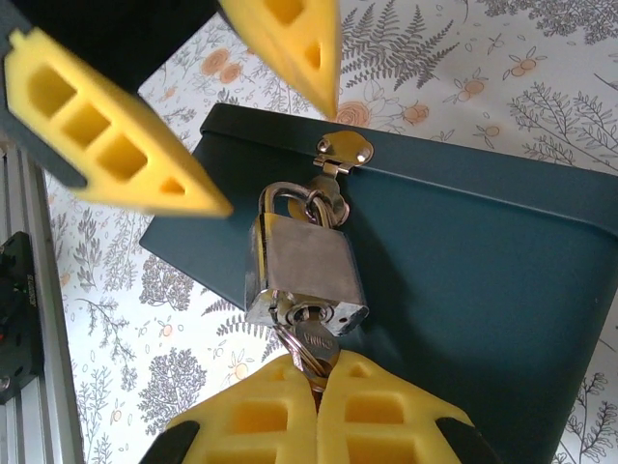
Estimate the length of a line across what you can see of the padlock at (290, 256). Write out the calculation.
Physical span ≈ 2.9 cm
Endpoints: (249, 252), (354, 263)
Apparent span = sqrt((354 - 249)^2 + (263 - 252)^2) = 106 px
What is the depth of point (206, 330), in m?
0.285
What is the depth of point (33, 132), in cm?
9.5
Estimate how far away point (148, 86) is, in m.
0.482
